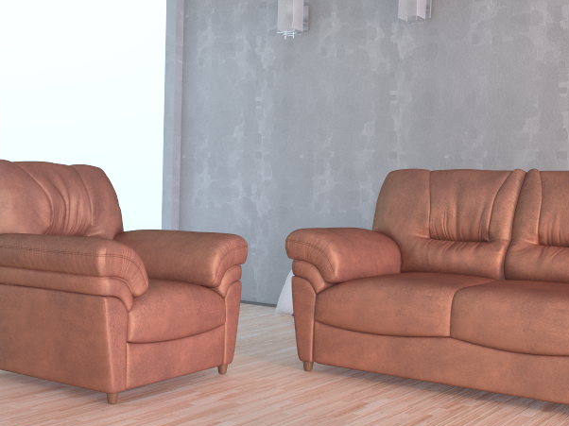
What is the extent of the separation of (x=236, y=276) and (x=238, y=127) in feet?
8.57

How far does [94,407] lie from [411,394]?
1297 millimetres

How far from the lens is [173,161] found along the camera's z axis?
6.37 metres

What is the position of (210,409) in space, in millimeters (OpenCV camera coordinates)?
(-276, 732, 3072)

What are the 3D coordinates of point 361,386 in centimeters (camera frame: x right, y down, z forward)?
(33, 74, 355)

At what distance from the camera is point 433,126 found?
5.33 m

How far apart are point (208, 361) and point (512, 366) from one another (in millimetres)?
1240

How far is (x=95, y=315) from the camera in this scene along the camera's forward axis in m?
3.02

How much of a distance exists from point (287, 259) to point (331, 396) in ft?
8.49

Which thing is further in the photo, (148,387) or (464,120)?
(464,120)

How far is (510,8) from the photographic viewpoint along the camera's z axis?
5076 millimetres

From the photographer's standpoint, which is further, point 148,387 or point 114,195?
point 114,195

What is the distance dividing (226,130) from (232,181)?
0.38 m

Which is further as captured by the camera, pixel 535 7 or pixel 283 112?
pixel 283 112

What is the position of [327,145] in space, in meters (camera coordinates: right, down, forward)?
(0.29, -0.45, 5.74)

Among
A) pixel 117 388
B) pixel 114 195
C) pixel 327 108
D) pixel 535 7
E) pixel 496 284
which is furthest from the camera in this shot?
pixel 327 108

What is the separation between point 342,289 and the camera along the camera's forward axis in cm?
368

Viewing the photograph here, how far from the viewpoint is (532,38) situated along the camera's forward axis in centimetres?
501

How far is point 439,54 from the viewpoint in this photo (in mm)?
5312

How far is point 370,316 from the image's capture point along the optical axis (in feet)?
11.8

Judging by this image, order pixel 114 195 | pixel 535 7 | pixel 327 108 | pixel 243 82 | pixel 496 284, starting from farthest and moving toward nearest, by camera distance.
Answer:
pixel 243 82, pixel 327 108, pixel 535 7, pixel 114 195, pixel 496 284

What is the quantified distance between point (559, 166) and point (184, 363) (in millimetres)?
2645

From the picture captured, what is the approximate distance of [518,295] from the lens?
3.31m
